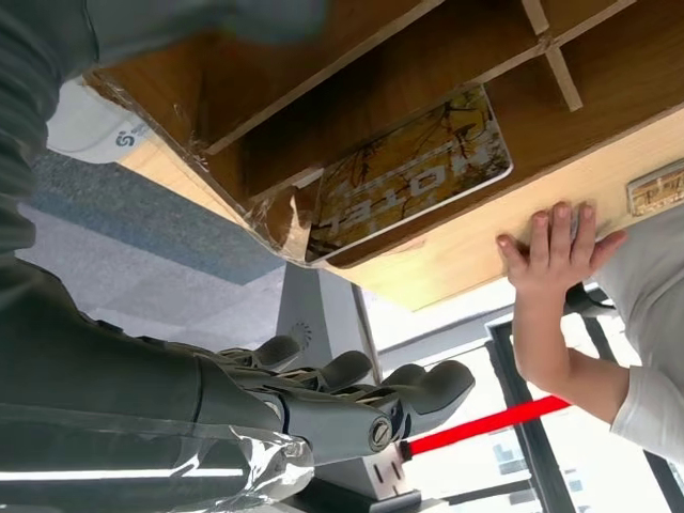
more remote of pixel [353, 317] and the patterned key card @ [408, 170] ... pixel [353, 317]
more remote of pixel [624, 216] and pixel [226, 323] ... pixel [226, 323]
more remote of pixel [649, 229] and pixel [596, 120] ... pixel [649, 229]
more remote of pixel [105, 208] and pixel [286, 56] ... pixel [105, 208]
